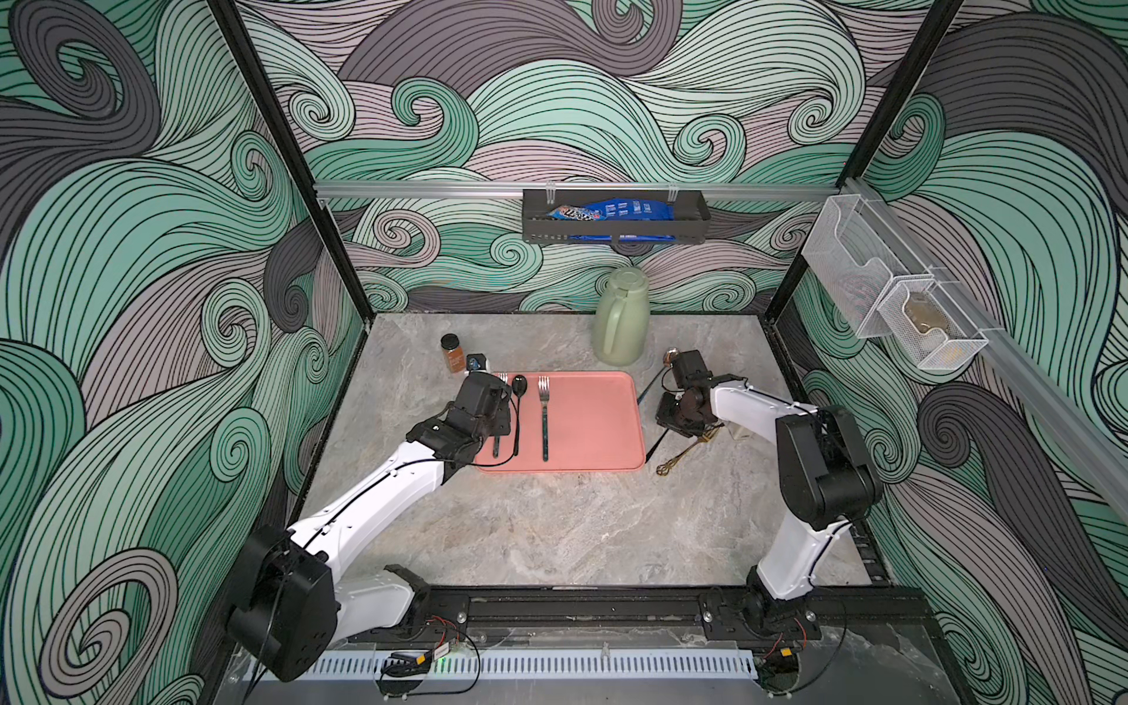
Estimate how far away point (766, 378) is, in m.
1.12
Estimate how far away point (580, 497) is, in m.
0.89
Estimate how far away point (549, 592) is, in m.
0.80
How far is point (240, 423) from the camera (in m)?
0.77
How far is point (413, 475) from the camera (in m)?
0.52
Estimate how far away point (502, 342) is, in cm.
117.2
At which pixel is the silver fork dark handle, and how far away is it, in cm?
(544, 382), 105.8 cm
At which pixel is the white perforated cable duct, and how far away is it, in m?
(334, 662), 0.708 m
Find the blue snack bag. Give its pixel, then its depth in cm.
(611, 209), 94.5 cm
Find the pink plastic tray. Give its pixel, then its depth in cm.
(583, 422), 99.4 cm
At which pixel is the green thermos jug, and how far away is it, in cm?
(621, 314), 94.9 cm
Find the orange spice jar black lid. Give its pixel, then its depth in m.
(450, 341), 1.040 m
